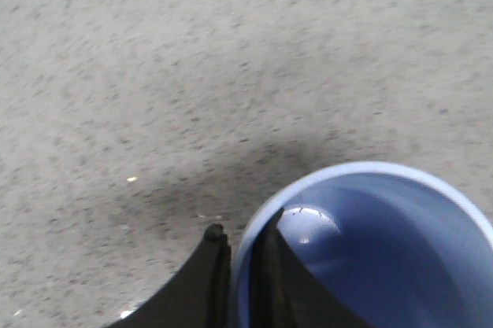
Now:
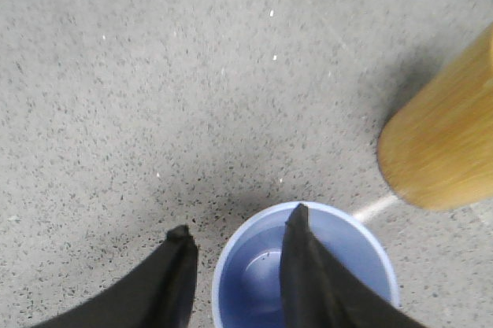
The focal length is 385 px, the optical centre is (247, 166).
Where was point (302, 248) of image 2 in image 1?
on the gripper
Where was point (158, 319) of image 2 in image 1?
on the gripper
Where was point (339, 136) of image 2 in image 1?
out of view
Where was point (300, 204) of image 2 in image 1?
moved
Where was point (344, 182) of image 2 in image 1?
out of view
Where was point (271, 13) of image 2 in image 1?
out of view
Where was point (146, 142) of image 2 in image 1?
out of view
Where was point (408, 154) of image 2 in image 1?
out of view
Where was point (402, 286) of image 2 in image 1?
out of view
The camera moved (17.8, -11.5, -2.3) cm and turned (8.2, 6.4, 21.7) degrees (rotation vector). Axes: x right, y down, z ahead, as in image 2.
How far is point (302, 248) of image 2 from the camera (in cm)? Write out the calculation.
In image 1: it moves with the camera, so can't triangulate
Depth ≈ 10.6 cm
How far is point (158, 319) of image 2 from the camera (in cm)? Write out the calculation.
In image 1: it moves with the camera, so can't triangulate
Depth ≈ 7.9 cm
